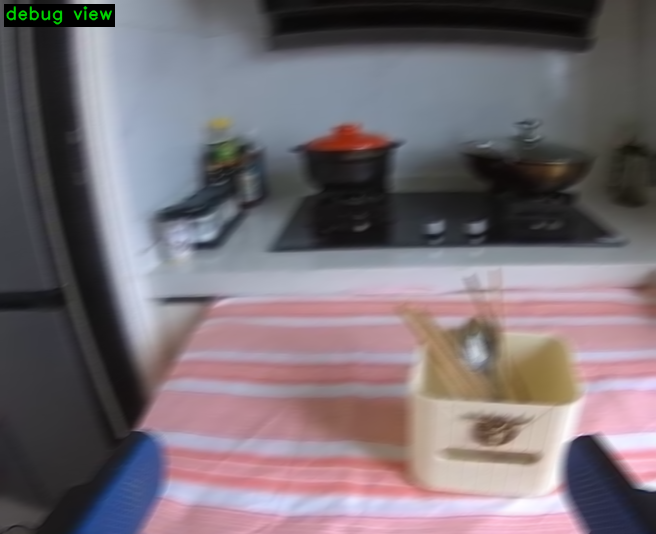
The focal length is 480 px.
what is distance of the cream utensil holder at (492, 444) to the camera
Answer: 40.2 centimetres
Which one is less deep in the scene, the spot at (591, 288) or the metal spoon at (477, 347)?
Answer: the metal spoon at (477, 347)
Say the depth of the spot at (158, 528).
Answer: 41.9 centimetres
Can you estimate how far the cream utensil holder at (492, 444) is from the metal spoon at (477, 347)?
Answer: 11.2 centimetres
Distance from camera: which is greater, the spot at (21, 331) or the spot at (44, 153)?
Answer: the spot at (21, 331)
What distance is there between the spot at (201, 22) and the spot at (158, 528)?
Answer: 125.2 centimetres
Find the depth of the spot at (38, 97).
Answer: 71.9 centimetres
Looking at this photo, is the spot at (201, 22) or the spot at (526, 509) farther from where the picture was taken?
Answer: the spot at (201, 22)
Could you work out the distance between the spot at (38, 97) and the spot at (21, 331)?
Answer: 53.5 centimetres
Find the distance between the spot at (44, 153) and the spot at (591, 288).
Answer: 106.8 centimetres
